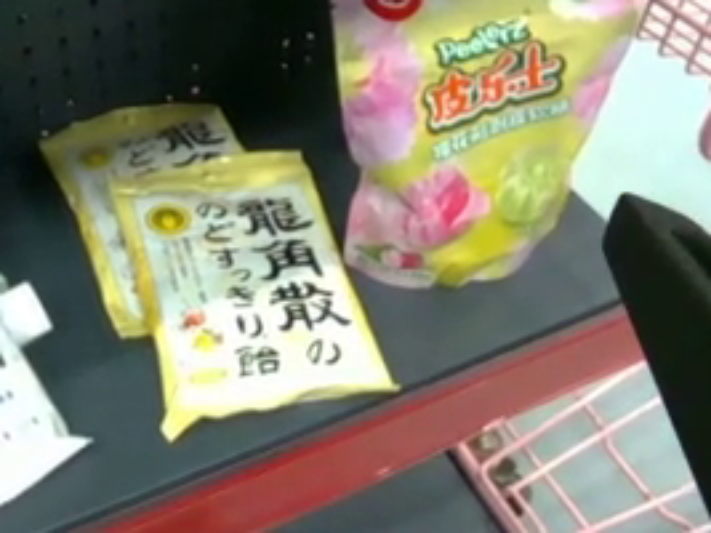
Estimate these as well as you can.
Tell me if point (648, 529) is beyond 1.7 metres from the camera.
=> nope
